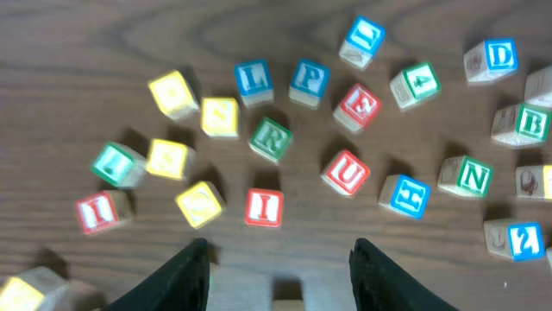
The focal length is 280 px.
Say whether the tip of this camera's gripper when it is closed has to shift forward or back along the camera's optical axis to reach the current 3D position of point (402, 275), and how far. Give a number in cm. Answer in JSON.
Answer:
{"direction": "back", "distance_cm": 2.7}

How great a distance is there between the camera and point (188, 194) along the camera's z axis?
0.242 metres

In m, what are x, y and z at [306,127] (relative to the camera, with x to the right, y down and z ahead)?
(0.029, -0.028, 0.282)

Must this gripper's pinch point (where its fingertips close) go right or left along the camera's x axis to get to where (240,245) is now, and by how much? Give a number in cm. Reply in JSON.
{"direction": "left", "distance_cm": 3.5}

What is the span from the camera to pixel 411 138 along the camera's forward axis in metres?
0.284

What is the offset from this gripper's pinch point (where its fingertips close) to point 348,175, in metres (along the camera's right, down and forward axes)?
(0.063, -0.016, 0.152)

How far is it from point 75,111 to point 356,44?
0.284 m

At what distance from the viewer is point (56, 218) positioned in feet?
0.873

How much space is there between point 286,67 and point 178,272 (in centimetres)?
25.2

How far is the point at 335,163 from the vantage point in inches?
9.81

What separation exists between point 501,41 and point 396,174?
6.29 inches

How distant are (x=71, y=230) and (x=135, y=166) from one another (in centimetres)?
9.4

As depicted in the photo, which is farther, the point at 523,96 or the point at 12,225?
the point at 523,96

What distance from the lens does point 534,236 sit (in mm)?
246

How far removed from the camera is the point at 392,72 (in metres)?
0.291

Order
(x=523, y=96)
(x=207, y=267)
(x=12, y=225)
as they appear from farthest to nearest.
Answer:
1. (x=523, y=96)
2. (x=12, y=225)
3. (x=207, y=267)

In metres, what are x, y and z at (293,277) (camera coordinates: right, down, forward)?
(0.015, 0.116, 0.266)

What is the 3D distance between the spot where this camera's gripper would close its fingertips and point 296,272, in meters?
0.189

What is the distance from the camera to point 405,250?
272 mm

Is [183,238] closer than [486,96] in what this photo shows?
Yes

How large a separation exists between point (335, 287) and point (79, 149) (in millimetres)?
284

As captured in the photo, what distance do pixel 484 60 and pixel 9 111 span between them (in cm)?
46.8

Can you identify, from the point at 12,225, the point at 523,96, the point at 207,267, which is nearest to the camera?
the point at 207,267

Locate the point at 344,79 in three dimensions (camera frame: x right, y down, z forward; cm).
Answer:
(6.9, -7.9, 28.9)

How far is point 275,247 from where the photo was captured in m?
0.269

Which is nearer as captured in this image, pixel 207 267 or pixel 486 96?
pixel 207 267

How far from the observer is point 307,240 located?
270 mm
